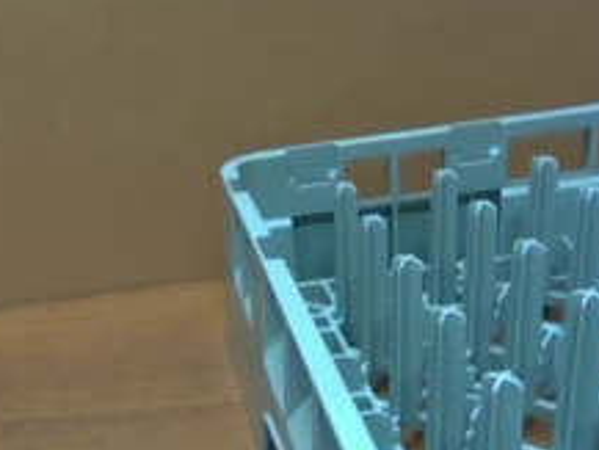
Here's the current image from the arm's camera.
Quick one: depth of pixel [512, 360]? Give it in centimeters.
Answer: Roughly 43.0cm from the viewpoint.
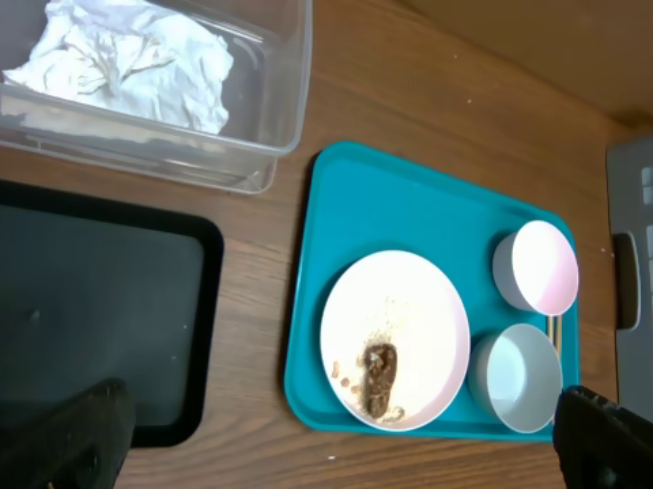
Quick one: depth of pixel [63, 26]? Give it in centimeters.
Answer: Roughly 37.0cm from the viewpoint.
